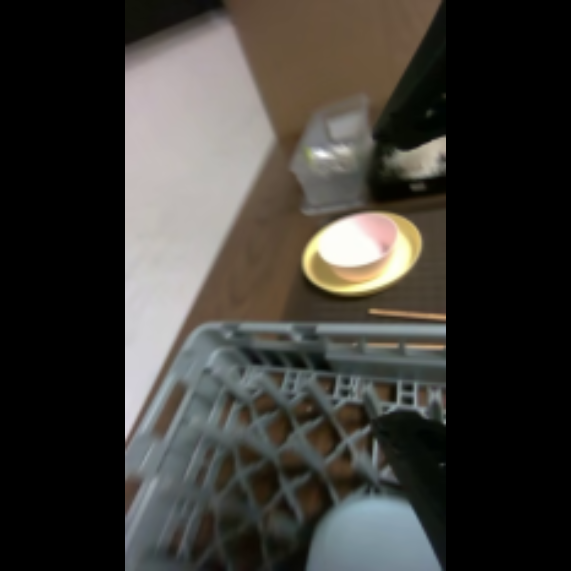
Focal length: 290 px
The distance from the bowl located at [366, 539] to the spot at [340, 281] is 31.2 cm.
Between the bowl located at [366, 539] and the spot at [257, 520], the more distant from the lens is the spot at [257, 520].
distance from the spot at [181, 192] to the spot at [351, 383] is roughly 48.4 cm
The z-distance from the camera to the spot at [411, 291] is 39.8 cm.
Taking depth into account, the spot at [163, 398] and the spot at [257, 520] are 15.1 cm apart.
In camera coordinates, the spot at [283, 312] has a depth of 46.3 cm.
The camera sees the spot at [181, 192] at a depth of 58.3 cm.
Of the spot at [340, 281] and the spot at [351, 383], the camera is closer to the spot at [351, 383].
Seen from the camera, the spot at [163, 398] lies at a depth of 31.1 cm.
